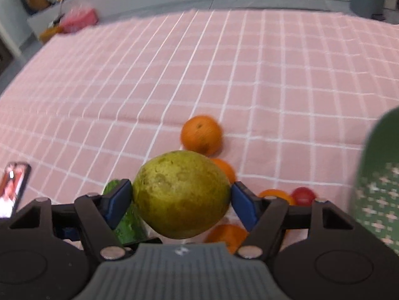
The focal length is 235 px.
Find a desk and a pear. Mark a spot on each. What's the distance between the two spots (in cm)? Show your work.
Desk: pixel (216, 82), depth: about 33.1 cm
Pear: pixel (182, 194), depth: about 11.1 cm
Difference across the image: about 11.2 cm
Depth difference = 33.1 - 11.1 = 22.0 cm
Distance = sqrt(difference across the image^2 + depth difference^2) = sqrt(11.2^2 + 22.0^2) = 24.7 cm
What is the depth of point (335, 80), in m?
0.274
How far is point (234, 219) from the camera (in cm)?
20.4
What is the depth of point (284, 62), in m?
0.322
